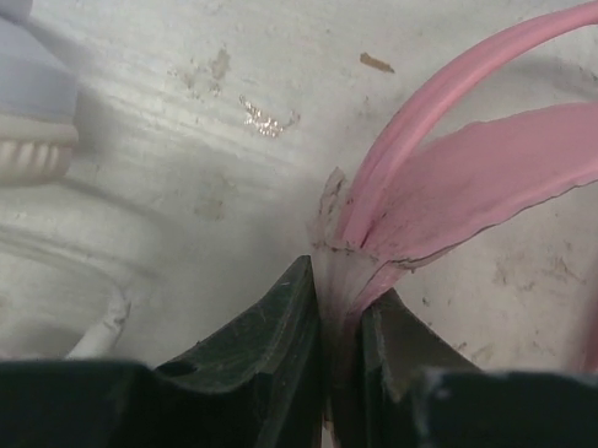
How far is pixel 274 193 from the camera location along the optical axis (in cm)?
17.1

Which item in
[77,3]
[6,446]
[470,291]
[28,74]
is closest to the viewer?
[6,446]

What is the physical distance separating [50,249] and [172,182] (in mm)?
38

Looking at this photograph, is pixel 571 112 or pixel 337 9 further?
pixel 337 9

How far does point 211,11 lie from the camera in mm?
163

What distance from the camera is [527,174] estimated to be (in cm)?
11.5

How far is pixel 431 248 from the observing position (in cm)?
11.1

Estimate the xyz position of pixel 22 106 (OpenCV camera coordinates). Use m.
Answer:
(-0.052, -0.023, 0.107)

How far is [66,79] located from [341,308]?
78mm

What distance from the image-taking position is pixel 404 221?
117mm

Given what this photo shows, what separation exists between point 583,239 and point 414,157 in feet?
0.362

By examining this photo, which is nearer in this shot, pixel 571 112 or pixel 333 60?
pixel 571 112

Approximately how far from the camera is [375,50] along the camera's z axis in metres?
0.174

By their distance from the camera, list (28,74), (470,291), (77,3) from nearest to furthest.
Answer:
(28,74) < (77,3) < (470,291)

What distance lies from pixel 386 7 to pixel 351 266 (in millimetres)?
102

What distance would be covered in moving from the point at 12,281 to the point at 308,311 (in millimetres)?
97

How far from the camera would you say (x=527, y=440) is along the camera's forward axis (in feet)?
0.099

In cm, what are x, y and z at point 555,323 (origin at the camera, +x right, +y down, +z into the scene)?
(10.0, 3.9, 19.7)

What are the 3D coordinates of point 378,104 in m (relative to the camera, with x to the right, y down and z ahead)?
(0.027, -0.040, 0.176)

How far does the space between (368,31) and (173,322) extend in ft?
0.367

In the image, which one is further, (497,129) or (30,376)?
(497,129)

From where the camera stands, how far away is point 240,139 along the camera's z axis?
168mm

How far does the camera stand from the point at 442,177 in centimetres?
12.1
